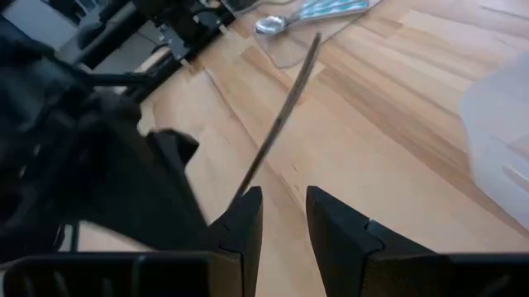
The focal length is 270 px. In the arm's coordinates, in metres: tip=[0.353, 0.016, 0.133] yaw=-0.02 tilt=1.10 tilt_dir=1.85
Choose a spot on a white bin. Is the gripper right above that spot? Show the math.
White bin: at (494, 101)
Spot straight below the gripper: (370, 271)
Offset right in the image ≈ 0.106 m
Offset up in the image ≈ 0.067 m
Image right, in the arm's axes = (cos(yaw), sin(yaw)) = (cos(-0.02), sin(-0.02)) = (1.000, -0.020)
Image up, in the arm's axes = (-sin(yaw), cos(yaw)) = (0.020, 1.000)
Move = offset right * image right + offset up * image up = 0.106 * (1.000, -0.020) + 0.067 * (0.020, 1.000) = (0.107, 0.065) m
Target = tip + move = (0.353, 0.016) + (0.107, 0.065) = (0.460, 0.081) m
Distance to move = sqrt(0.107^2 + 0.065^2) = 0.125 m
Lined up (within 0.02 m)? 0.125 >= 0.02, so no
